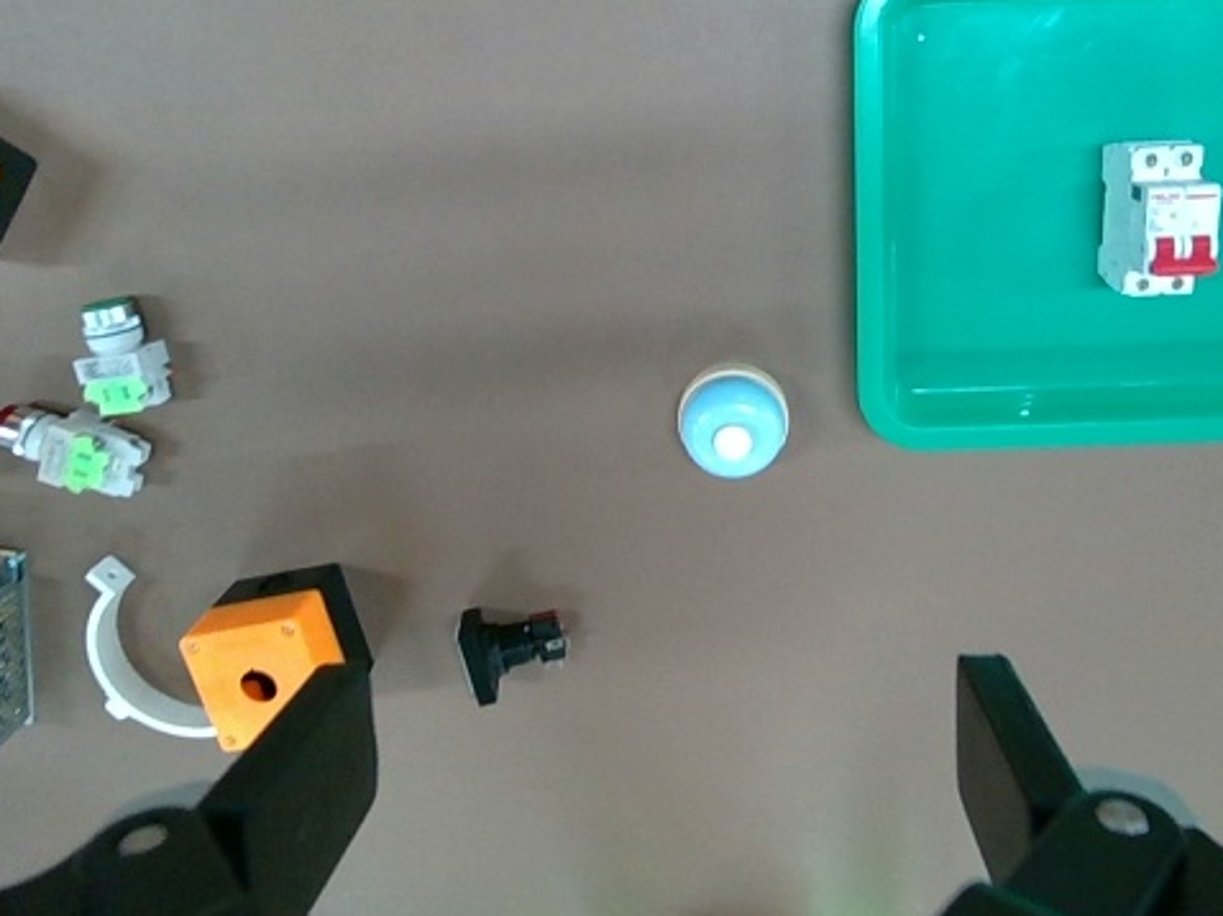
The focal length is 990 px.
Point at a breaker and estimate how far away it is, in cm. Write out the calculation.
Pixel: (1160, 236)
Opposite edges: (1157, 296), (1163, 140)
Size in the image = √((1163 − 1157)² + (296 − 140)²) = 156 px
Physical size ≈ 7.9 cm
Distance = focal length × physical size / size in the image = 990 × 7.9 / 156 = 50.1 cm
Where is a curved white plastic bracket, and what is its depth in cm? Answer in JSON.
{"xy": [129, 697], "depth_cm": 63.0}
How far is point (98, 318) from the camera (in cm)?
55.3
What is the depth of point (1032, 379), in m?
0.572
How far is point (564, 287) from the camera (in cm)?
56.7
